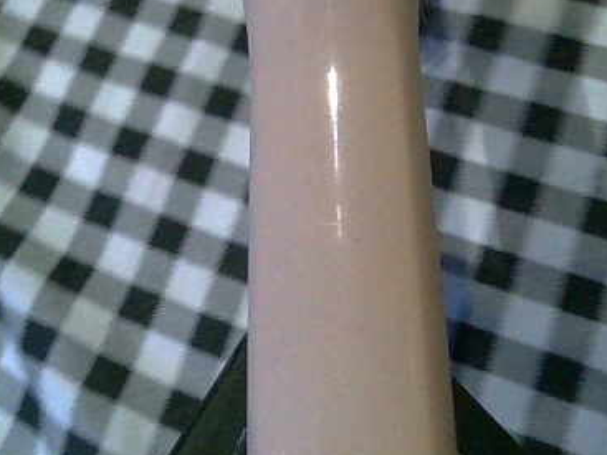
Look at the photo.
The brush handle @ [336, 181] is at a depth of 78 mm.
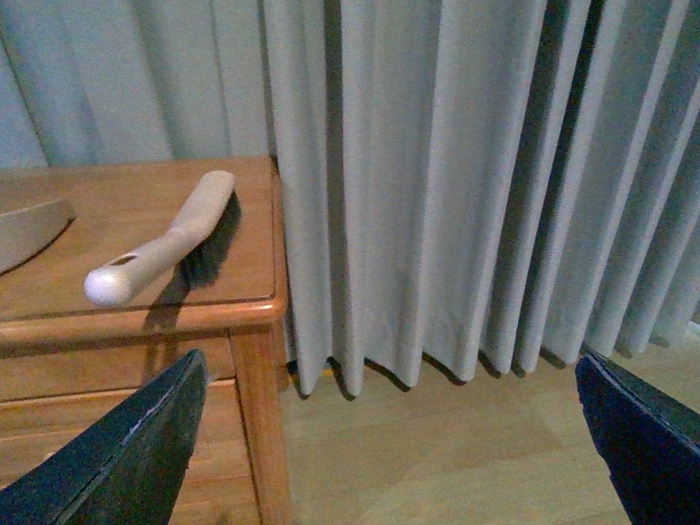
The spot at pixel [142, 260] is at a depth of 274 mm.
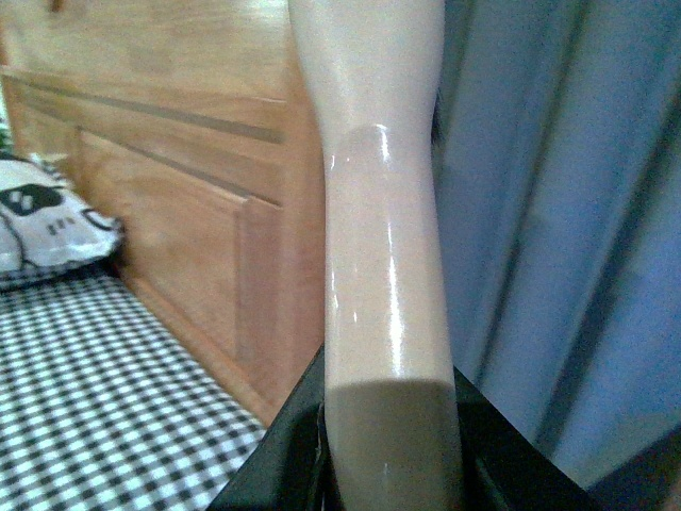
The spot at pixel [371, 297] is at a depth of 76 mm.
